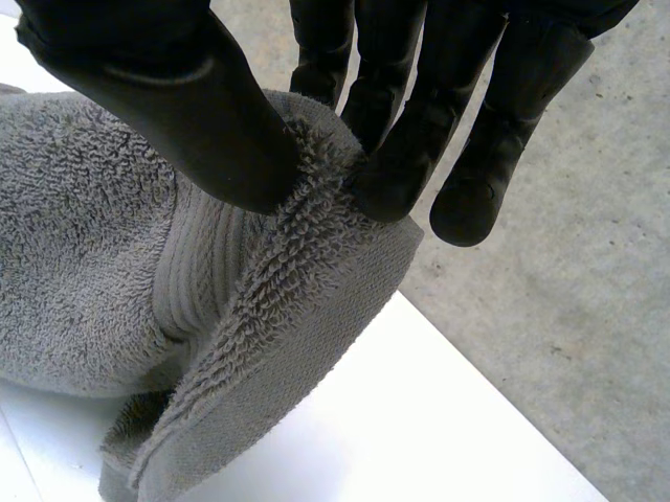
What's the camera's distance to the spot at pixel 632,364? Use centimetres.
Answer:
Roughly 52.7 cm.
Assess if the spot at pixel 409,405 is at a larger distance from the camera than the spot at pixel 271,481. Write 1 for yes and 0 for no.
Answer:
1
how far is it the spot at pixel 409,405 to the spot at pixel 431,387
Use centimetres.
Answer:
About 6.4 cm apart.
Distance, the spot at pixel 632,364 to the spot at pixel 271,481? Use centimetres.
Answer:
They're about 48.5 cm apart.
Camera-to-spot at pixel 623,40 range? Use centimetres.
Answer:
Approximately 49.7 cm.
